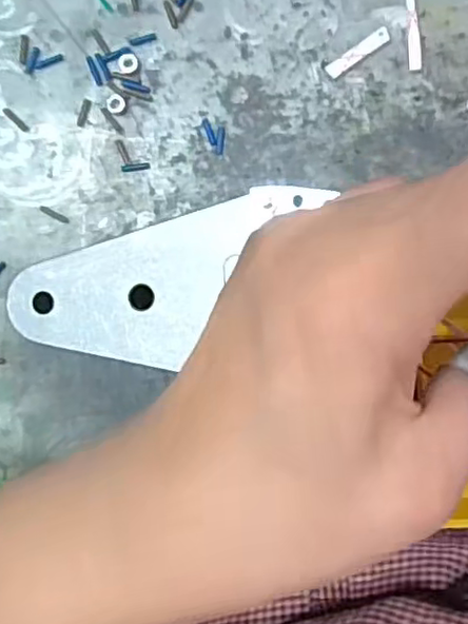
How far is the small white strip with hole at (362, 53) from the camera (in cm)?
24.9
